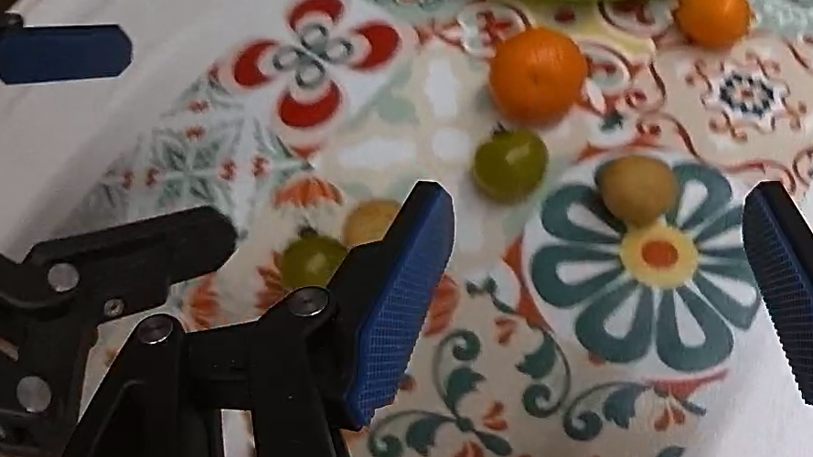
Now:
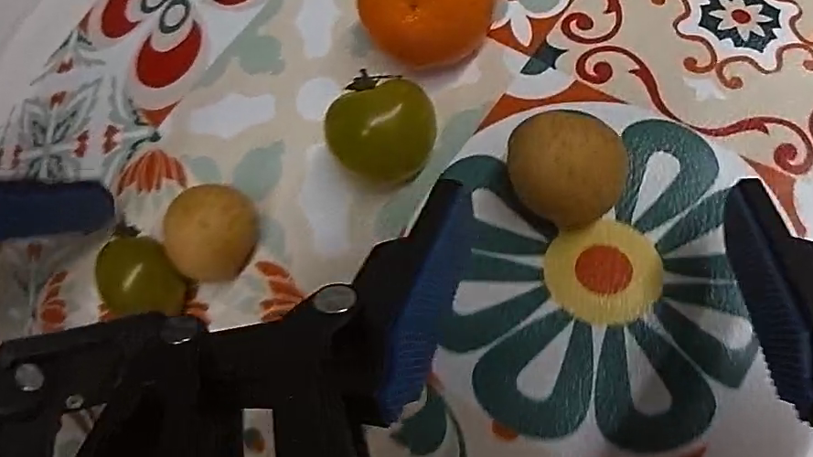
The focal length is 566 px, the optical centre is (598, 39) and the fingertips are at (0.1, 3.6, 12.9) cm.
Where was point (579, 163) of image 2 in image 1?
[649, 183]
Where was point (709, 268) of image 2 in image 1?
[729, 253]
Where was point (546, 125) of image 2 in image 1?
[628, 160]
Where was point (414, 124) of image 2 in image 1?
[538, 162]
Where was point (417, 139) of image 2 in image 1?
[540, 170]
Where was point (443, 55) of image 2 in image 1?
[547, 116]
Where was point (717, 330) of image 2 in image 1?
[734, 292]
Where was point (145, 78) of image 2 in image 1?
[289, 121]
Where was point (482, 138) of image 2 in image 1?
[574, 172]
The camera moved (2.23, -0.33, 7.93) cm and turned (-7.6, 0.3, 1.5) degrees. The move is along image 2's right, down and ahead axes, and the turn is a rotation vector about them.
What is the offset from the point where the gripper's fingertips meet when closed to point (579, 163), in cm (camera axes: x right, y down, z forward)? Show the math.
Same point in image 1: (649, 183)
Lens distortion: small
Corrected for the turn = (649, 183) rotated by (7.6, -0.3, -1.5) degrees = (648, 104)
Disparity in x = 648 - 579 = 69 px
Pixels from centre = 648 - 598 = 50 px
Depth = (focal length * move right - pixels from centre * move ahead) / disparity = (566 * 2.23 - 50 * 7.93) / 69 = (1262.18 - 396.5) / 69 = 865.68 / 69 = 12.5 cm
Right of the camera = (x - centre x) * depth / focal length = (579 - 598) * 12.5 / 566 = -0.4 cm
Down from the camera = (y - centre y) * depth / focal length = (163 - 39) * 12.5 / 566 = 2.7 cm
From the fingertips = (right, down, depth) - fingertips = (-0.4, 2.7, 12.5) - (0.1, 3.6, 12.9) = (-0.5, -0.9, -0.4) cm
Would the fingertips close on that exact spot? yes
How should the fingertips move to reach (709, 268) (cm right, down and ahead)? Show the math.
Same point in image 1: (729, 253)
Lens distortion: large, but it has little effect on this depth
Corrected for the turn = (729, 253) rotated by (7.6, -0.3, -1.5) degrees = (725, 167)
Disparity in y = 167 - 268 = -101 px
Pixels from centre = 167 - 39 = 128 px
Depth = (focal length * move down - pixels from centre * move ahead) / disparity = (566 * (-0.33) - 128 * 7.93) / (-101) = (-186.78 - 1015.04) / (-101) = -1201.82 / (-101) = 11.9 cm
Right of the camera ≈ 2.5 cm
Down from the camera ≈ 5.2 cm
From the fingertips = (right, down, depth) - fingertips = (2.5, 5.2, 11.9) - (0.1, 3.6, 12.9) = (2.4, 1.6, -1.0) cm
Would the fingertips close on that exact spot? maybe
